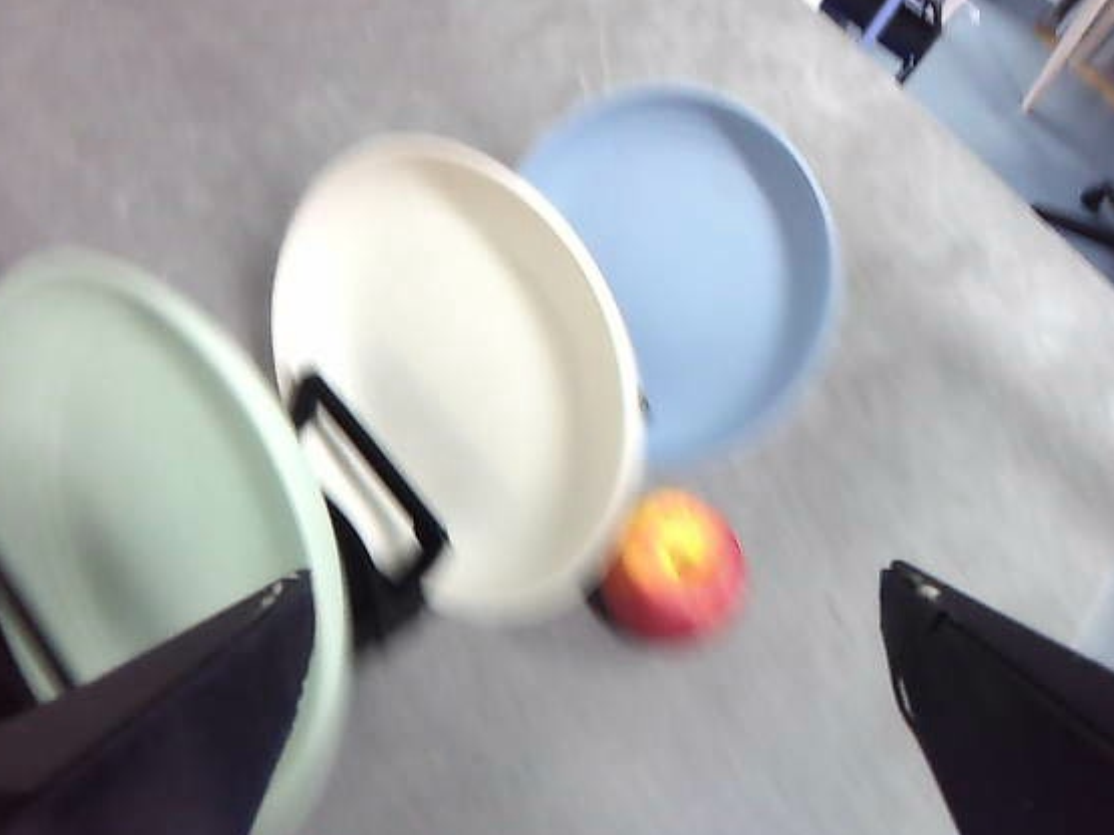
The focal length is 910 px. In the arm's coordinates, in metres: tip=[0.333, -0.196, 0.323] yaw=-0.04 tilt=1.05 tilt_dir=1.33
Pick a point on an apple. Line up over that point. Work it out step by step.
Apple: pixel (675, 577)
Going straight down, the gripper lands: below the image
Error right in the image: about 0.126 m
Error up in the image: about 0.148 m
Image right, in the arm's axes = (cos(yaw), sin(yaw)) = (cos(-0.04), sin(-0.04)) = (0.999, -0.040)
Image up, in the arm's axes = (-sin(yaw), cos(yaw)) = (0.040, 0.999)
Move = error right * image right + error up * image up = 0.126 * (0.999, -0.040) + 0.148 * (0.040, 0.999) = (0.132, 0.143) m
Goal = tip + move = (0.333, -0.196) + (0.132, 0.143) = (0.465, -0.053) m
Distance to move = sqrt(0.132^2 + 0.143^2) = 0.195 m
Lined up before moving (within 0.02 m)? 0.195 >= 0.02, so no
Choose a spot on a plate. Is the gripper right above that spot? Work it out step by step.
Plate: pixel (697, 209)
Going straight down, the gripper lands: below the image
Error right in the image: about 0.117 m
Error up in the image: about 0.329 m
Image right, in the arm's axes = (cos(yaw), sin(yaw)) = (cos(-0.04), sin(-0.04)) = (0.999, -0.040)
Image up, in the arm's axes = (-sin(yaw), cos(yaw)) = (0.040, 0.999)
Move = error right * image right + error up * image up = 0.117 * (0.999, -0.040) + 0.329 * (0.040, 0.999) = (0.130, 0.324) m
Goal = tip + move = (0.333, -0.196) + (0.130, 0.324) = (0.463, 0.128) m
Distance to move = sqrt(0.130^2 + 0.324^2) = 0.349 m
Lined up (within 0.02 m)? 0.349 >= 0.02, so no
